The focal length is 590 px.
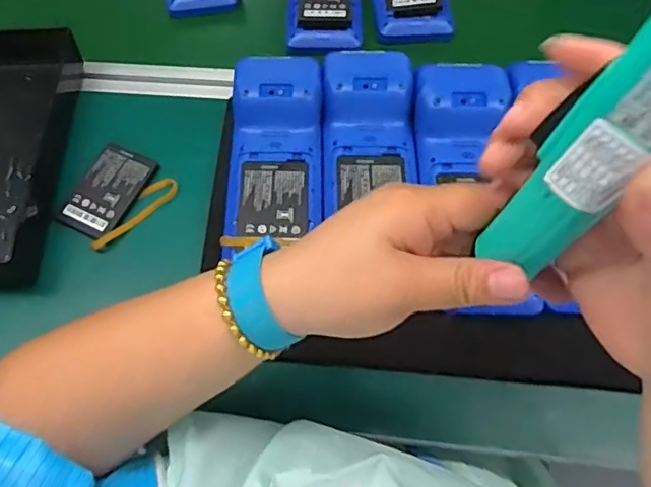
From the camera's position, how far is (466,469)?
49.5cm

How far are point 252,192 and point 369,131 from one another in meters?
0.12

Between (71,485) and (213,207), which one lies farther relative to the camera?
(213,207)

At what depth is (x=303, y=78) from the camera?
0.52 metres

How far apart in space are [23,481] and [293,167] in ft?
1.00

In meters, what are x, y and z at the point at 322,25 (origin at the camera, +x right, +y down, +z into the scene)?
(-0.004, -0.233, 0.606)

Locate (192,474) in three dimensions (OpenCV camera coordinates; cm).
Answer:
(-7.4, 12.1, 33.8)

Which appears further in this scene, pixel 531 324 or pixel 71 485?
pixel 531 324

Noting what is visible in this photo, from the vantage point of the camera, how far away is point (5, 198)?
0.51 metres

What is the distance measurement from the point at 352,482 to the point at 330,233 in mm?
155

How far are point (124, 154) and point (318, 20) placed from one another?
248 millimetres

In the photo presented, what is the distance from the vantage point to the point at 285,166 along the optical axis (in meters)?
0.51

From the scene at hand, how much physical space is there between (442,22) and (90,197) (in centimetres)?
39.9

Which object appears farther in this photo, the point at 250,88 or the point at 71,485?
the point at 250,88

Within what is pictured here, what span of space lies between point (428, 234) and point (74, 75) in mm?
450

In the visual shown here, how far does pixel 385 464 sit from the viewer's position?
37.8 cm

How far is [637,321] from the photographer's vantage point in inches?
9.92

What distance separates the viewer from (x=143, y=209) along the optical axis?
0.52 meters

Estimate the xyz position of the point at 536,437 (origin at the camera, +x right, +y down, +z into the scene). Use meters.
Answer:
(0.148, 0.135, 0.475)

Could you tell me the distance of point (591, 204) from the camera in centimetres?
22.4

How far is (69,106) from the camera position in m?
0.56
